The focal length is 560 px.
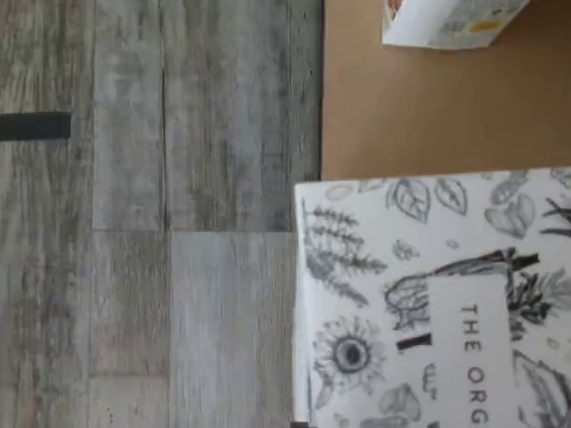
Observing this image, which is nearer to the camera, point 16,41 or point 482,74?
point 482,74

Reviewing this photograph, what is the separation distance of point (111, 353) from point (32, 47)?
216 millimetres

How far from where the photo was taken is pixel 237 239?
1.258 ft

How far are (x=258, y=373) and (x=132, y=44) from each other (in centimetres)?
24.0

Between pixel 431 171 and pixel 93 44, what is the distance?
245mm

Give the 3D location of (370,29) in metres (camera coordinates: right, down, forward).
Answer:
(0.047, -0.102, 0.314)

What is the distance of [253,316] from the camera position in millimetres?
380

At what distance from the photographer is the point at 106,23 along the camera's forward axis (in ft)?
1.291

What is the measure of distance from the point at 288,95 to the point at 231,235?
0.338 feet

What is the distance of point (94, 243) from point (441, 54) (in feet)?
0.821

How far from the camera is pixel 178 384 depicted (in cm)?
37.8

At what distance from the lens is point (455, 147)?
1.014 feet

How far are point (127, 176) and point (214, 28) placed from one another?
0.385ft

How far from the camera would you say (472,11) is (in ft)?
0.854

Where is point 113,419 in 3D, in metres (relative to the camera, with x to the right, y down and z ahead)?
(-0.115, 0.137, 0.376)

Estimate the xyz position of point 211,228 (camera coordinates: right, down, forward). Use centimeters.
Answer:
(-5.0, 1.0, 38.4)

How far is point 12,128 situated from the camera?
15.37 inches

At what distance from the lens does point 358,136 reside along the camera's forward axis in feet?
1.022

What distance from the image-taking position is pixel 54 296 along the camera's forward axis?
0.382 metres

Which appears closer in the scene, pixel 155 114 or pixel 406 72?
pixel 406 72

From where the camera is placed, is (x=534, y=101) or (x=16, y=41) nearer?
(x=534, y=101)
